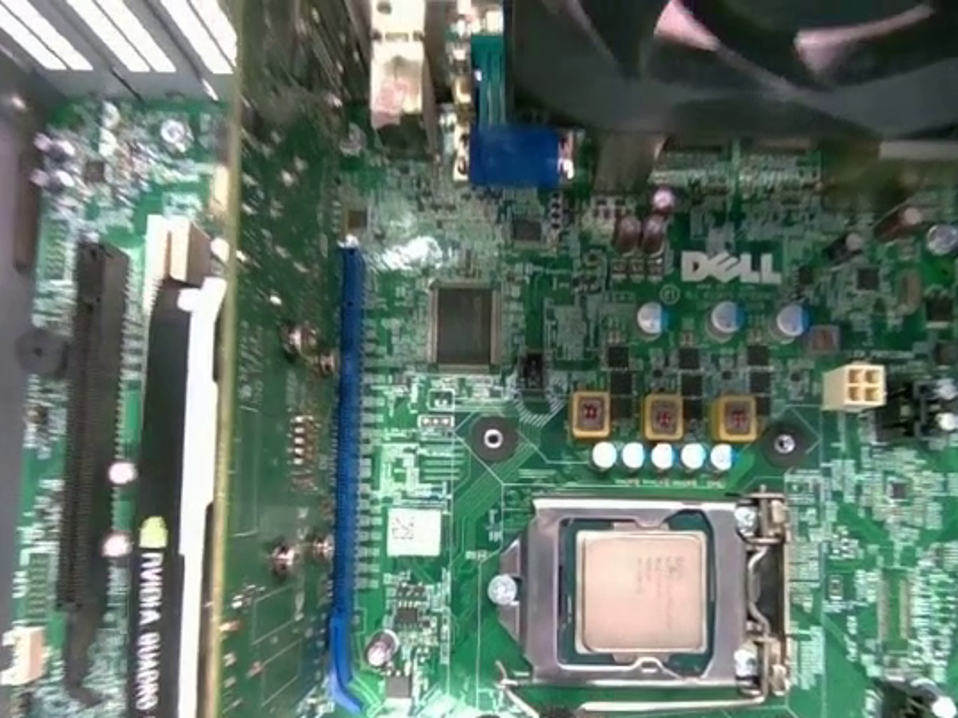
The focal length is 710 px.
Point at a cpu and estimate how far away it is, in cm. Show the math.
Pixel: (645, 593)
Edges: (577, 591), (706, 591)
Size in pixels = 706 - 577 = 129 px
Real size ~ 3.2 cm
Distance = focal length * real size / size in pixels = 710 * 3.2 / 129 = 17.6 cm
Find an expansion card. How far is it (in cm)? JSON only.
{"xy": [162, 593], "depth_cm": 10.7}
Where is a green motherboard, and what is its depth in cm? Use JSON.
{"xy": [835, 593], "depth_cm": 18.1}
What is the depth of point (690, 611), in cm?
17.5
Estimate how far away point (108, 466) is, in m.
0.17
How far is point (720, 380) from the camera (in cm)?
18.4
